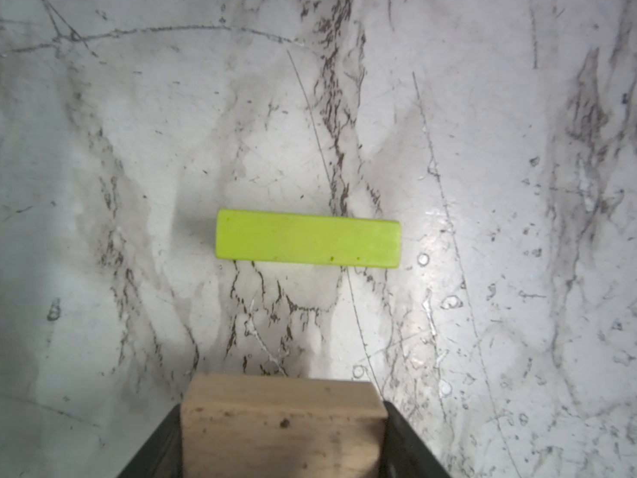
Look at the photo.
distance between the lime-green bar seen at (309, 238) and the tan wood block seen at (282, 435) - 0.055 metres
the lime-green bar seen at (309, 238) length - 0.060 metres
